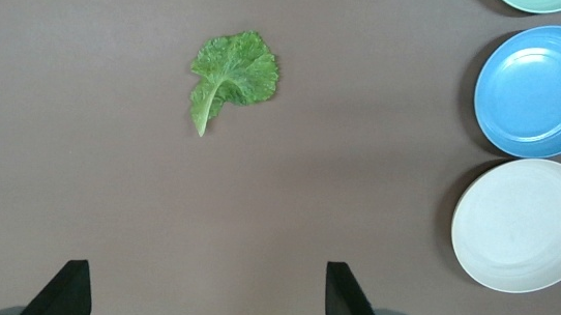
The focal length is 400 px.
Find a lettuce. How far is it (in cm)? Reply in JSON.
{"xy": [235, 78], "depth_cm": 61.1}
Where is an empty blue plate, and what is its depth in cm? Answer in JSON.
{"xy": [523, 93], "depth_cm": 61.3}
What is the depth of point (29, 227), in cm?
67.9
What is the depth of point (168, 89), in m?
0.631
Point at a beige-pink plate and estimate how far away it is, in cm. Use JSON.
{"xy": [508, 227], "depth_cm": 64.8}
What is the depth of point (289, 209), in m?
0.662
